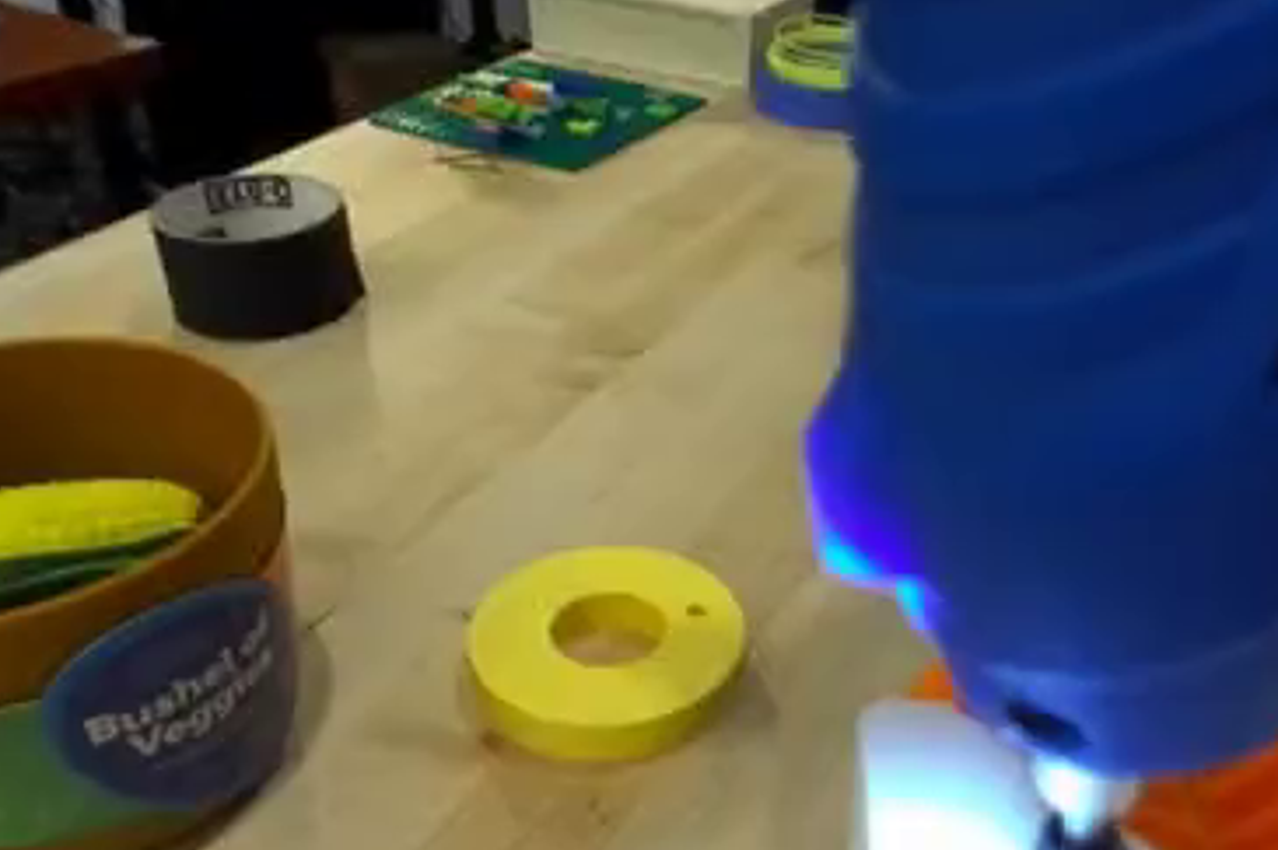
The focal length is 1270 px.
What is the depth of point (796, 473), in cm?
51.9
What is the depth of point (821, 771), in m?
0.387
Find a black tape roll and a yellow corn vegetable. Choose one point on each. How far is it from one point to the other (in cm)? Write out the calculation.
Black tape roll: at (257, 253), depth: about 56.5 cm
Yellow corn vegetable: at (15, 540), depth: about 34.3 cm
Gap across the image: about 13.1 cm
Depth gap = 56.5 - 34.3 = 22.2 cm
Straight-line distance = sqrt(gap across the image^2 + depth gap^2) = sqrt(13.1^2 + 22.2^2) = 25.8 cm
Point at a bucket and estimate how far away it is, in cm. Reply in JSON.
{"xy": [26, 708], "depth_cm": 29.2}
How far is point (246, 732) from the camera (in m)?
0.349
